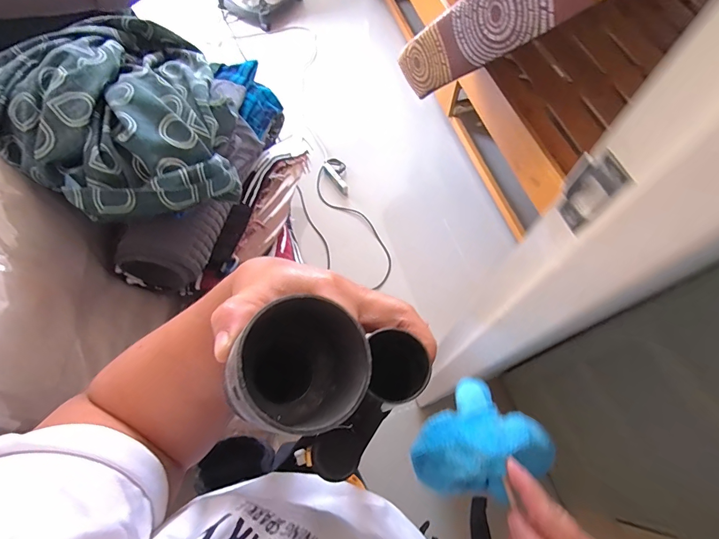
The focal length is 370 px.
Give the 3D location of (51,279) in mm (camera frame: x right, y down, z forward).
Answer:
(-496, 16, 602)

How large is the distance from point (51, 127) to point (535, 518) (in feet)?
2.45

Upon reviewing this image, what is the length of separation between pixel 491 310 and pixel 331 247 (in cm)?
96.1

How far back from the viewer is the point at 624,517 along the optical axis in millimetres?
759

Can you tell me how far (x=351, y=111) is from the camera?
1769 millimetres

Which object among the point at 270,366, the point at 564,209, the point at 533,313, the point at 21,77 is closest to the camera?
the point at 270,366

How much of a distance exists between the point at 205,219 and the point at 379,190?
1152 millimetres

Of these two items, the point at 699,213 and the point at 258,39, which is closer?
the point at 699,213

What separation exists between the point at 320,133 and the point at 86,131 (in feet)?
4.25

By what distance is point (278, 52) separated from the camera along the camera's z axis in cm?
173.9

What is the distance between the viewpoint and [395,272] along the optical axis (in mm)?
1645

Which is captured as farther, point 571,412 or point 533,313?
point 571,412

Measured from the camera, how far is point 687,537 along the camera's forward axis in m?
0.65

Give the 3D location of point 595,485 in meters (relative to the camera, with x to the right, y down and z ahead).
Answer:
(0.511, 0.467, 0.810)

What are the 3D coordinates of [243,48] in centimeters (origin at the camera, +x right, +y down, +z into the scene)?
(-56.1, -106.6, 180.3)

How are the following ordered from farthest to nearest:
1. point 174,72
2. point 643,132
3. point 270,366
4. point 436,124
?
point 436,124 → point 174,72 → point 643,132 → point 270,366

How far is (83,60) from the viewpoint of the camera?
598 mm

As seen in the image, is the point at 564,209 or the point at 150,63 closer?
the point at 564,209

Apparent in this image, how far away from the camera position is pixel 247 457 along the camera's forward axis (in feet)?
1.52

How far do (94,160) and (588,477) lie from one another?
1.13 m

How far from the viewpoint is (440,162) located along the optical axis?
1.65m

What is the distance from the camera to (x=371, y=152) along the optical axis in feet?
5.88

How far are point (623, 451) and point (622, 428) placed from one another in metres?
0.05
